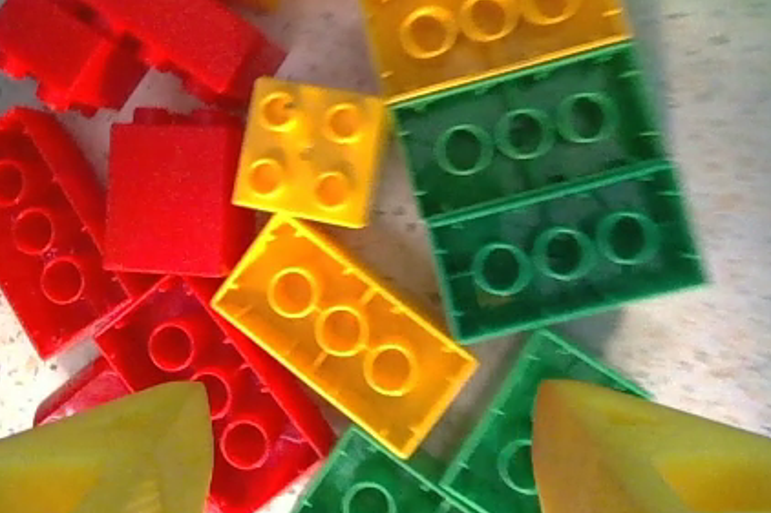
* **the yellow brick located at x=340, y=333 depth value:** 7 in.
